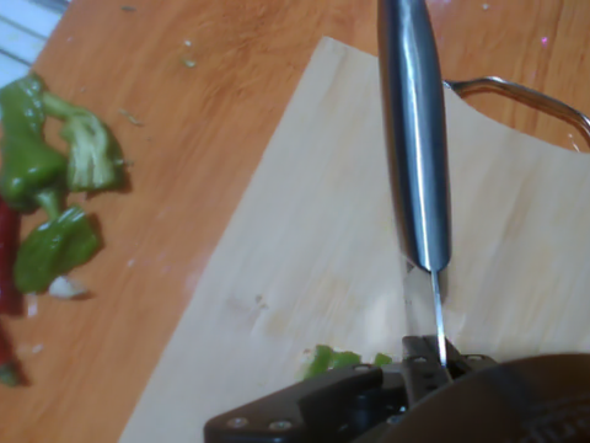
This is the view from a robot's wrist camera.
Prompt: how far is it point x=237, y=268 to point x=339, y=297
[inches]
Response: about 2.2 in

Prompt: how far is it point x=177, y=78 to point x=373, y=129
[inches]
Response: about 4.7 in

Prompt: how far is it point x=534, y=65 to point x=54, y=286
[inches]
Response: about 11.6 in

